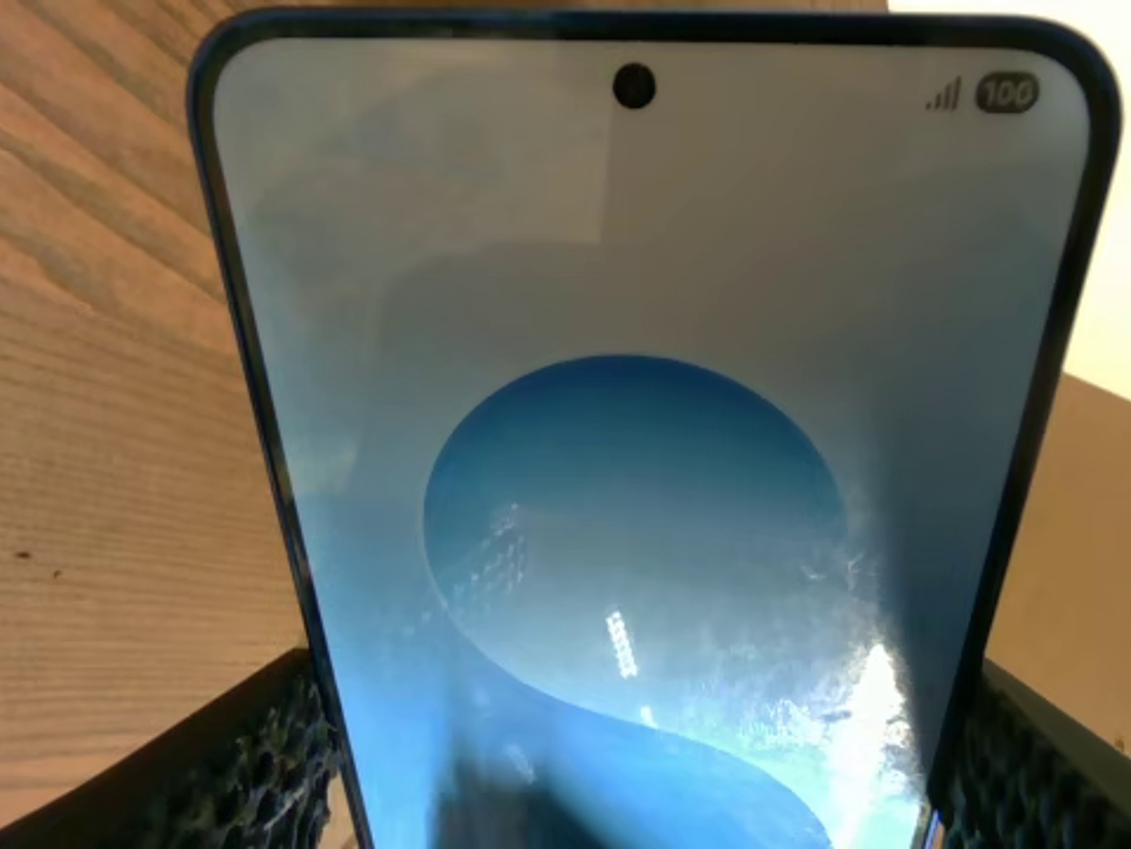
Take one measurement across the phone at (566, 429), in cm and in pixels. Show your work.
Physical size ≈ 7.3 cm
Endpoints: (259, 427), (1039, 433)
Apparent size = √((1039 − 259)² + (433 − 427)²) = 780 px
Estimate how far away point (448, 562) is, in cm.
7.8
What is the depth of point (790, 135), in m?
0.061
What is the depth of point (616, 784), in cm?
8.9
